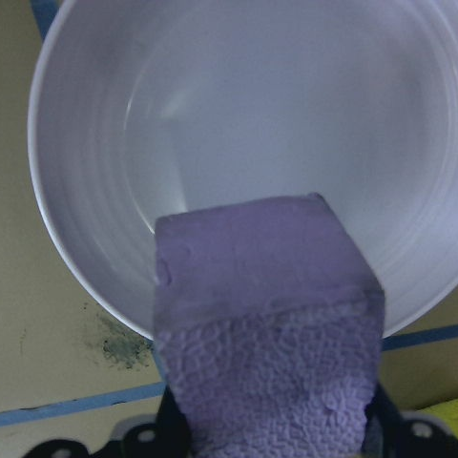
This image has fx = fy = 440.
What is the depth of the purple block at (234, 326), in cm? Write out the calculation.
Real size ≈ 5.5 cm
Endpoints: (154, 326), (383, 326)
Size in pixels = 383 - 154 = 229 px
Depth = focal length · real size / size in pixels = 440 · 5.5 / 229 = 10.6 cm
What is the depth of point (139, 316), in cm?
20.5
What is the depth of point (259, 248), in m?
0.12
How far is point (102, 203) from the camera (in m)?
0.19
